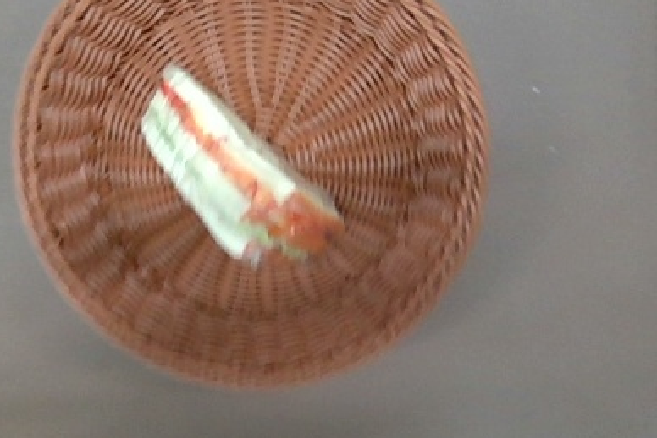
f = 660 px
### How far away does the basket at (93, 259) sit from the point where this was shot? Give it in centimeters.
44.5 cm

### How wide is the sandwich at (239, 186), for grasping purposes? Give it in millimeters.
55 mm

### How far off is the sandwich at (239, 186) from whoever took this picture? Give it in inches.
13.7 in

